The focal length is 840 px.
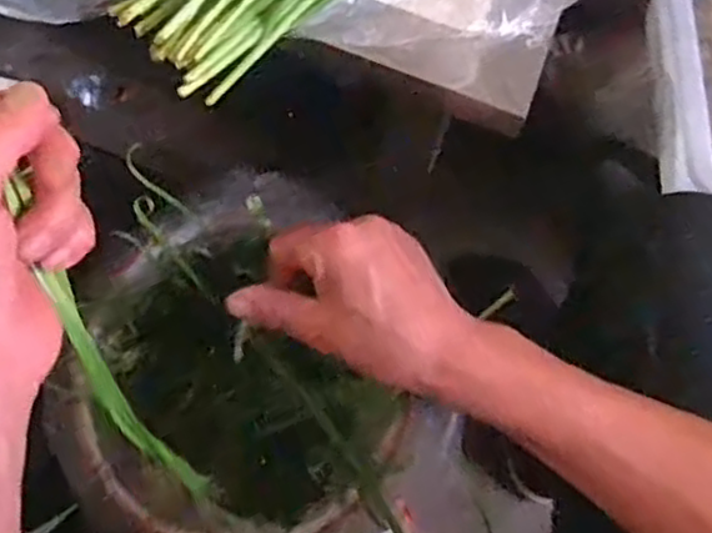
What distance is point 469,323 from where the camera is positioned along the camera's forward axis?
1.445 ft

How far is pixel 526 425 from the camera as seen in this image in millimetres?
416

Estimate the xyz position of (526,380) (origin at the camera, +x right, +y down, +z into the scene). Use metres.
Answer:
(0.080, 0.051, 0.415)

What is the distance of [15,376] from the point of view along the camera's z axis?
12.77 inches

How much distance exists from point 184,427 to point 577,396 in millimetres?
348

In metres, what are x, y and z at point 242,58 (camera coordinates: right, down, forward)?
(-0.059, -0.109, 0.424)

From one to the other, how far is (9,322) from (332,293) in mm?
163

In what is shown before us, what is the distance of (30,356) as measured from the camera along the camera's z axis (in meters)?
0.33

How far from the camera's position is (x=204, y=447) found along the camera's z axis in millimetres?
664

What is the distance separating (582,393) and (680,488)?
0.180ft

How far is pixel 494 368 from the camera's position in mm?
418

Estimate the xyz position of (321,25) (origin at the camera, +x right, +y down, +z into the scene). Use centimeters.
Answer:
(-1.8, -13.0, 43.7)

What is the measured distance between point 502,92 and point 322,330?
0.15 m

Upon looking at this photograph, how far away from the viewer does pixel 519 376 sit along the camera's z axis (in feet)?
1.36

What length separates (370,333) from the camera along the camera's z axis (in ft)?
1.41

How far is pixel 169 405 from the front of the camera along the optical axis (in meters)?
0.66
